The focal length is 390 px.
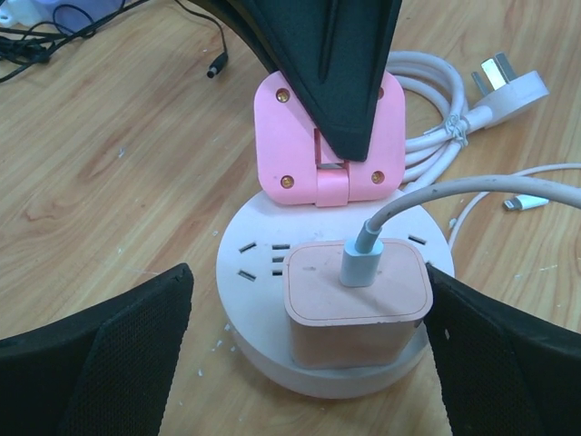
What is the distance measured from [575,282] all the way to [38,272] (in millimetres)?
282

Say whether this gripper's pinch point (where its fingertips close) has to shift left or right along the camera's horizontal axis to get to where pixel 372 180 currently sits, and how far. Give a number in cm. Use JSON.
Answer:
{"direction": "right", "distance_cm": 3.2}

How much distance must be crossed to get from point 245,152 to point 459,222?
137 millimetres

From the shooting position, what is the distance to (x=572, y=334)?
3.08 inches

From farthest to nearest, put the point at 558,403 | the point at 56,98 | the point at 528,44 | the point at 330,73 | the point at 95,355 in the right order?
the point at 56,98 → the point at 528,44 → the point at 330,73 → the point at 95,355 → the point at 558,403

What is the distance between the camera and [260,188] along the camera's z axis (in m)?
0.24

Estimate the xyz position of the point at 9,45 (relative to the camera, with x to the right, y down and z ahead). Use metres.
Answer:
(-0.247, -0.152, 0.353)

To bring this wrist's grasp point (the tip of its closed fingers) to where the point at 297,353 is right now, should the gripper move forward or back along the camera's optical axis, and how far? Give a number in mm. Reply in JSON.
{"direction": "back", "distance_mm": 21}

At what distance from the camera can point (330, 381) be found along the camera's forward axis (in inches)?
5.27

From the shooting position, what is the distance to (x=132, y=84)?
316 millimetres

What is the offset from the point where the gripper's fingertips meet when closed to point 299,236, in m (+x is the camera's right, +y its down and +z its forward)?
(-0.001, -0.012, 0.023)

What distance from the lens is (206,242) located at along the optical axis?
0.22 m

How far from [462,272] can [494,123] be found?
0.10 metres

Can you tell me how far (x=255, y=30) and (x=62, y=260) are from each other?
17.3 cm

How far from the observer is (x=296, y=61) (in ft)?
0.49

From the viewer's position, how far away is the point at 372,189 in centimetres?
17.3

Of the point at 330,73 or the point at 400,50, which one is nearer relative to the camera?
the point at 330,73

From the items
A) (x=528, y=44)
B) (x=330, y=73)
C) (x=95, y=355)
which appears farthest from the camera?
(x=528, y=44)

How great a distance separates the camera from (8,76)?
0.34 meters

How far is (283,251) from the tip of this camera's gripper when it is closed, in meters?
0.02

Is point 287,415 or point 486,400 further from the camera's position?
point 287,415

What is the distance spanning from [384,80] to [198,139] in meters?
0.15

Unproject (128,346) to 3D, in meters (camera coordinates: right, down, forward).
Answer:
(-0.040, 0.032, 0.098)

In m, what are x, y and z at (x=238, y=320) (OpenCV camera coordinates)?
(-0.020, 0.039, 0.150)

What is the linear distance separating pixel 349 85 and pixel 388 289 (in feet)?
0.28

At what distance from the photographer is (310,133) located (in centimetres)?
16.5

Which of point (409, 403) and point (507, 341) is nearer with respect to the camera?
point (507, 341)
